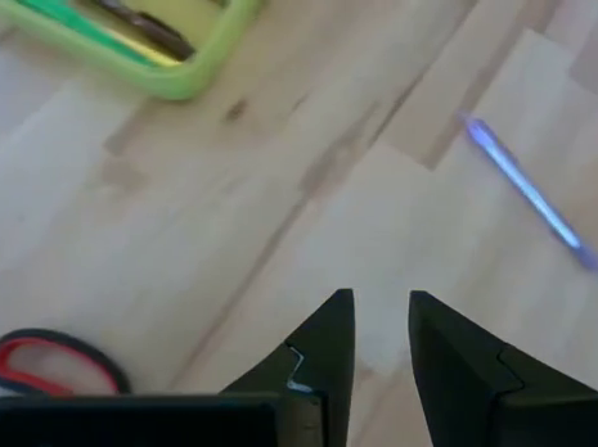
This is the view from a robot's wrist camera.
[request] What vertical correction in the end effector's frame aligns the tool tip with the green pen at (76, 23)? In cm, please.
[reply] 9.1 centimeters up
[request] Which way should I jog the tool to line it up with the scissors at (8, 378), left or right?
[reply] left
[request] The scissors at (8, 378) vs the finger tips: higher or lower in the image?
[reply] lower
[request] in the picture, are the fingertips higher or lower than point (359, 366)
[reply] higher
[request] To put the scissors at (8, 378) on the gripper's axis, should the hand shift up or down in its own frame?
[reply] down
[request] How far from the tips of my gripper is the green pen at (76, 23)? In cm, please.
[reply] approx. 26.7 centimeters
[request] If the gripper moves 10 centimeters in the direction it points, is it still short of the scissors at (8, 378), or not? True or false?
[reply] false
